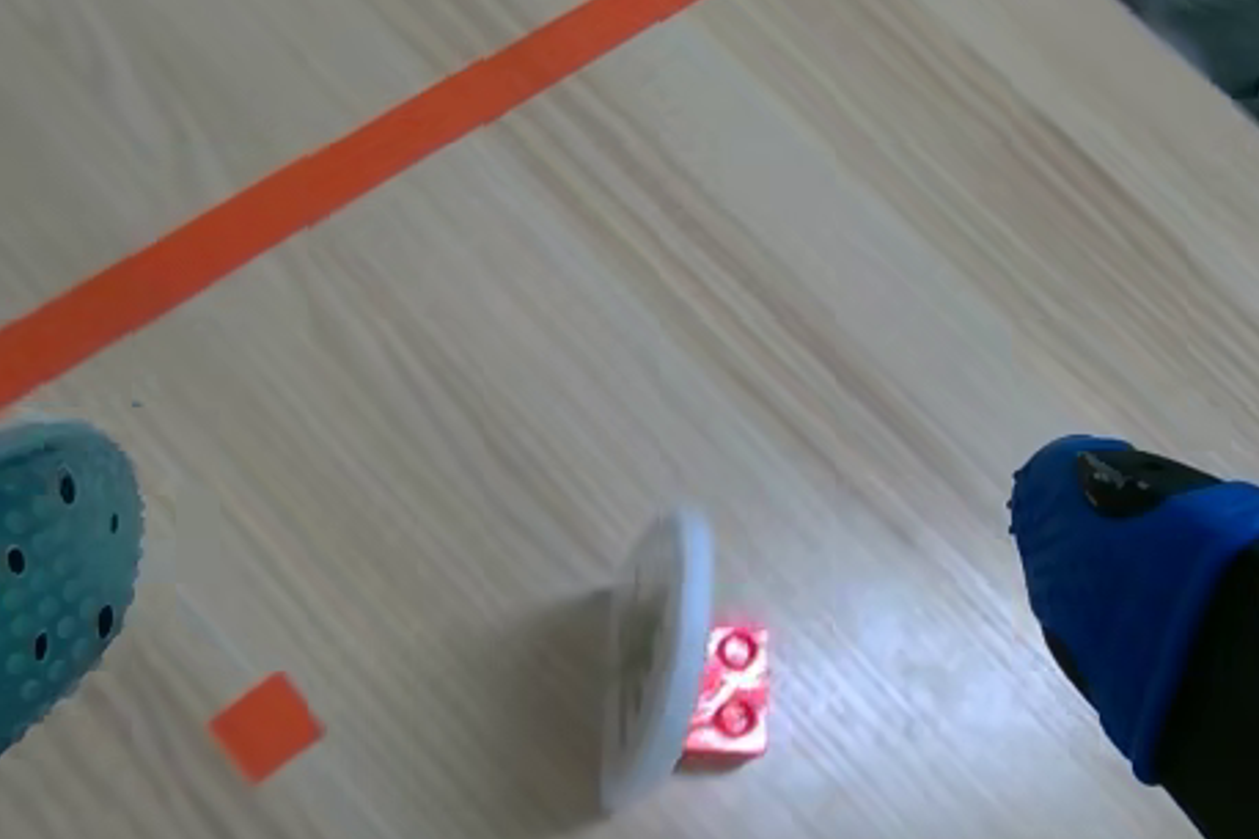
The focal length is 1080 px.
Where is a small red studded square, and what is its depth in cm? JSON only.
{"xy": [729, 724], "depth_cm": 26.2}
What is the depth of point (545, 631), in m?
0.279
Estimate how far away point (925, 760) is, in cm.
28.7
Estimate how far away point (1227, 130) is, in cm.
41.0
